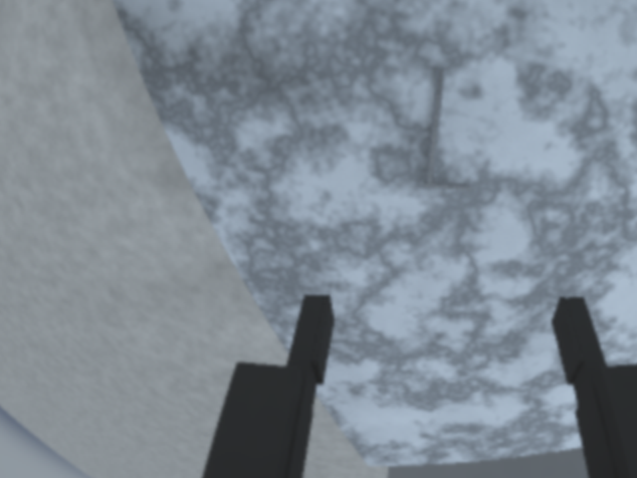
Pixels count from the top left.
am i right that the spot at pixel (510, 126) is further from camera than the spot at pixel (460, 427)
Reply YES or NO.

NO.

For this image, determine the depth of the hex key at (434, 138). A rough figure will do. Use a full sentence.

The range from the camera to the hex key at (434, 138) is 19 cm.

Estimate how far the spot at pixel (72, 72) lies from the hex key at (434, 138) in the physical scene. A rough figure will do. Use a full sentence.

The estimated distance from the spot at pixel (72, 72) to the hex key at (434, 138) is 116 cm.

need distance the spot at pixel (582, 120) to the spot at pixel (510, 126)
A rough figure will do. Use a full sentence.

Going straight from the spot at pixel (582, 120) to the spot at pixel (510, 126) covers 4 cm.

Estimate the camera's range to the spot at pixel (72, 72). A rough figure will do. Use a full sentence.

Relative to the camera, the spot at pixel (72, 72) sits at a depth of 100 cm.

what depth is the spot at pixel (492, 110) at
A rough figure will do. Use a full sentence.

The spot at pixel (492, 110) lies at roughly 18 cm from the camera.

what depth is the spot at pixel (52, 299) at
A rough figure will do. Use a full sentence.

The spot at pixel (52, 299) lies at roughly 172 cm from the camera.

